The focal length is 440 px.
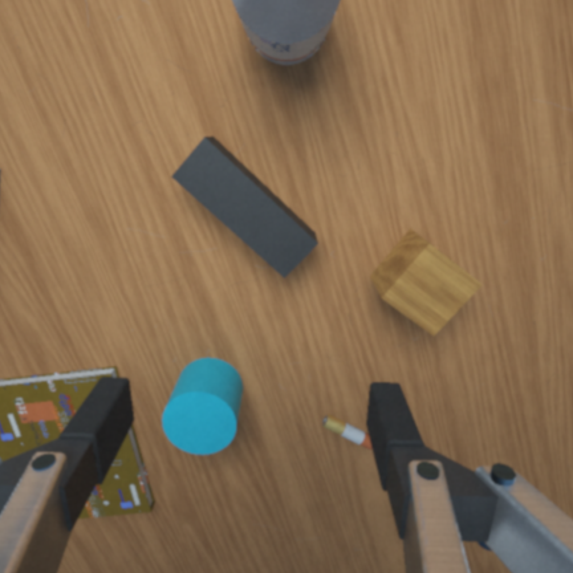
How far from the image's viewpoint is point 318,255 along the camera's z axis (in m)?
0.311

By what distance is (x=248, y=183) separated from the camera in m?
0.263

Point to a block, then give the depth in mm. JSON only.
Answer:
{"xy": [246, 206], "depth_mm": 267}

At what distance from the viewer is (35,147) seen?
0.287 m

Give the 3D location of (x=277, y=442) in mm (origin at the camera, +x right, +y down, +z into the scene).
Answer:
(-7, 127, 364)

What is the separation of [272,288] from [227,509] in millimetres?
209

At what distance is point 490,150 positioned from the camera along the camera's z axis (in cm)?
28.7

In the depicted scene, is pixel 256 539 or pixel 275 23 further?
pixel 256 539

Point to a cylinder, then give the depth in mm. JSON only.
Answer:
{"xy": [203, 406], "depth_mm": 298}

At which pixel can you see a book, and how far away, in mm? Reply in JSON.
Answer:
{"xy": [17, 429], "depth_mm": 347}

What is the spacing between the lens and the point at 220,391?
0.993ft

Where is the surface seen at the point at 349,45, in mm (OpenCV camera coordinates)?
(38, -146, 266)

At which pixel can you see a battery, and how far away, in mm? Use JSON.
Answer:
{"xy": [346, 431], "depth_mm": 348}

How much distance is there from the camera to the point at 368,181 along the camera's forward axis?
29.3 centimetres

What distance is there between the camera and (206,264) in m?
0.313

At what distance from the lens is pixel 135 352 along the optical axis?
33.7 centimetres

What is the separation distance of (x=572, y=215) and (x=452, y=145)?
97 mm

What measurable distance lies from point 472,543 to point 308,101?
15.54 inches

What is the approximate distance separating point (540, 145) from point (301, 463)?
0.966 ft
